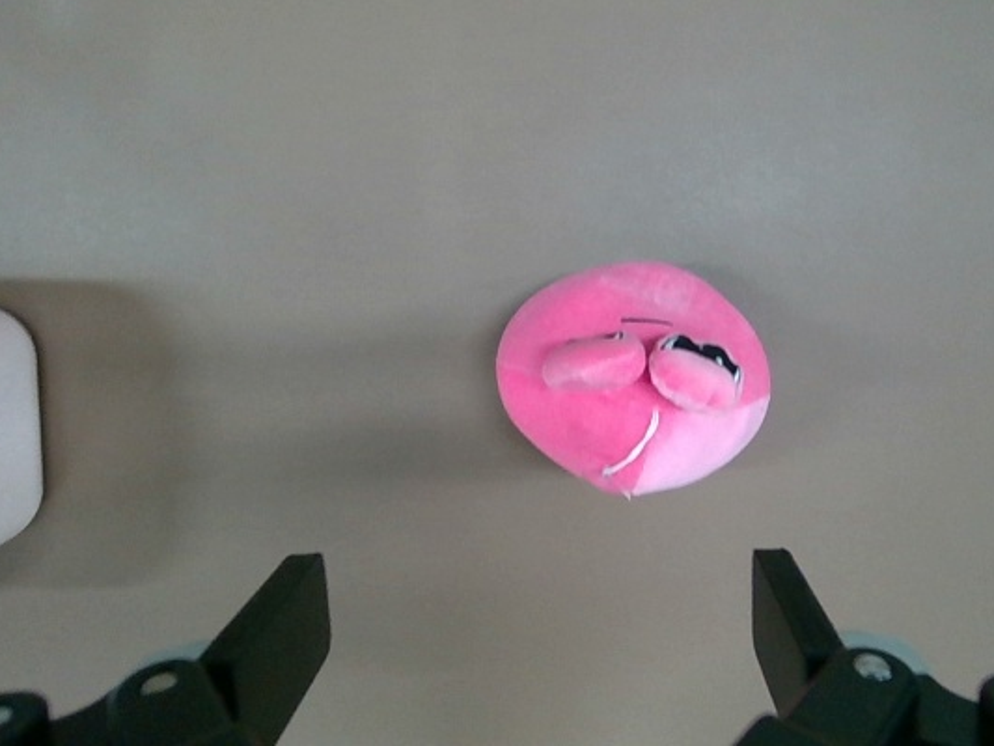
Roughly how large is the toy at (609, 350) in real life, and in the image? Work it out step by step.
True span ≈ 16.7 cm
Opposite edges: (547, 287), (722, 463)
Apparent span = sqrt((722 - 547)^2 + (463 - 287)^2) = 248 px
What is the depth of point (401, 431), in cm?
58.4
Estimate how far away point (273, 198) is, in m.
0.570
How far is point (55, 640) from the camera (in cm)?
60.2
